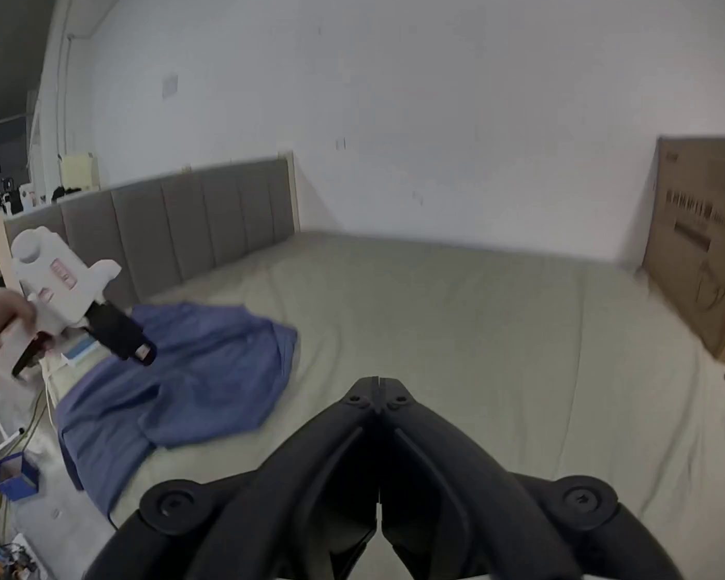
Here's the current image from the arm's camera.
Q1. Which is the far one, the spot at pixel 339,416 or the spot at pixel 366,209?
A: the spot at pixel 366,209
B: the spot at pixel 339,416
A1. A: the spot at pixel 366,209

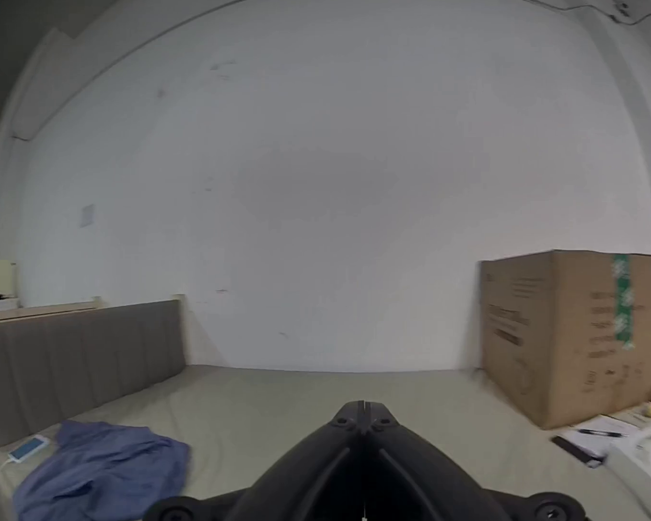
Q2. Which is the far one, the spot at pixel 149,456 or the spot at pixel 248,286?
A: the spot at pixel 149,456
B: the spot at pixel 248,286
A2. B: the spot at pixel 248,286

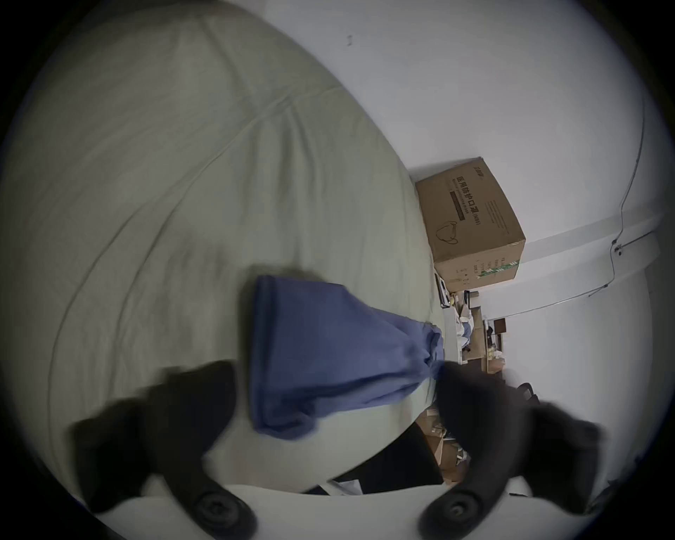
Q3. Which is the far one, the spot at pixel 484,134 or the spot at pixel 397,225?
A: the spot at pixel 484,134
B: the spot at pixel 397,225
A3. A: the spot at pixel 484,134

